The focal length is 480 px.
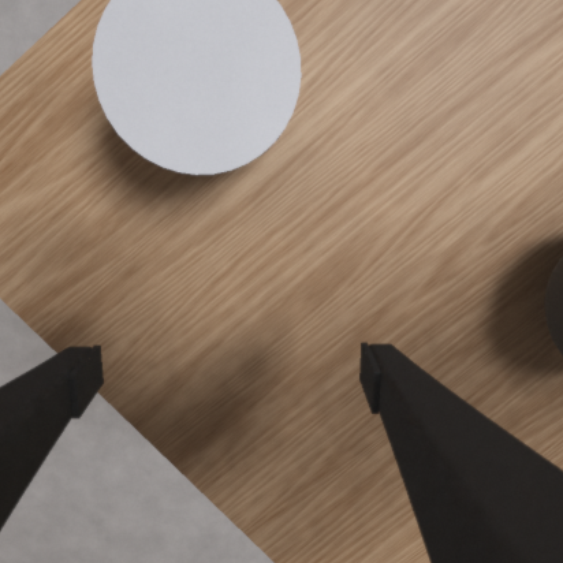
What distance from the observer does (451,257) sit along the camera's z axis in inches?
7.88

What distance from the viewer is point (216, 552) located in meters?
1.29

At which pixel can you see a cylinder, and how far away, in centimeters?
(196, 66), 12.2 centimeters

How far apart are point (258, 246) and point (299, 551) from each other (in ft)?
0.49

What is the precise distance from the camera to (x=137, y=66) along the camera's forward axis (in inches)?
4.78

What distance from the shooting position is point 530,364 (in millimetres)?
214

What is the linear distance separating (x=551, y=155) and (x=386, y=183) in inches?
2.74

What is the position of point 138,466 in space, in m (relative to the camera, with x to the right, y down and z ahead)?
(-0.349, 0.450, 1.215)

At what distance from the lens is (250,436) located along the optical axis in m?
0.22

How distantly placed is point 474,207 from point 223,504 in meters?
0.17

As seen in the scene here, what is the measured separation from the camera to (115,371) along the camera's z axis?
209mm

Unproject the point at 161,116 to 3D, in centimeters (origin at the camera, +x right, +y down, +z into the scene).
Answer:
(-3.2, -4.4, 12.5)

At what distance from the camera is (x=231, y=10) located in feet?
0.39

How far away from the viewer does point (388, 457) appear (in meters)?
0.22
